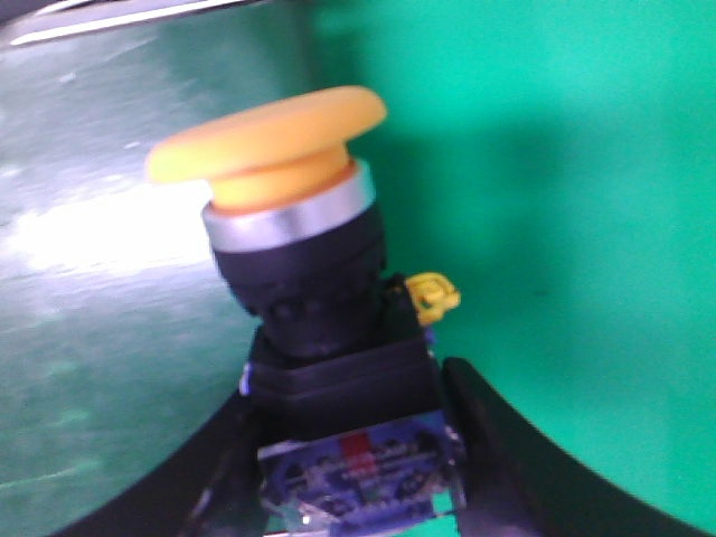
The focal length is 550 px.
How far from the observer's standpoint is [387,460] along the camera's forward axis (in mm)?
88

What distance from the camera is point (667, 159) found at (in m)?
0.189

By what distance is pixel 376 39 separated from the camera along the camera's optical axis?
180mm

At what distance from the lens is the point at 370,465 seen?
8.8 cm

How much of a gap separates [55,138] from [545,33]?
15.1 cm

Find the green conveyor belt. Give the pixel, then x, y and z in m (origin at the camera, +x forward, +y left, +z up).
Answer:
(559, 168), at (0.190, -0.071, 0.030)

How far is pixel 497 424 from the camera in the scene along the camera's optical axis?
83 mm

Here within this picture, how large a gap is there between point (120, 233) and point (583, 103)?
15.1 cm

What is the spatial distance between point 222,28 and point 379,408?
11.2 centimetres

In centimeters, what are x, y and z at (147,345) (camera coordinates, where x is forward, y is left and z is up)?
(16.2, 6.1, -2.6)

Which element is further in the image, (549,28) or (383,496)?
(549,28)

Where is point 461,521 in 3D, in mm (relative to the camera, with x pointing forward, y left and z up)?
(62, -12, -30)

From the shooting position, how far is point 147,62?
0.151 m

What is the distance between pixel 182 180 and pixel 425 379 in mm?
49

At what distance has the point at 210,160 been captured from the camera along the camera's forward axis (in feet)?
0.264

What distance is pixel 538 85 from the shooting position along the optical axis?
18.3 cm

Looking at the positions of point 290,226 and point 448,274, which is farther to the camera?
point 448,274

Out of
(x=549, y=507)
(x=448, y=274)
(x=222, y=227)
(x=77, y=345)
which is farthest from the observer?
(x=448, y=274)
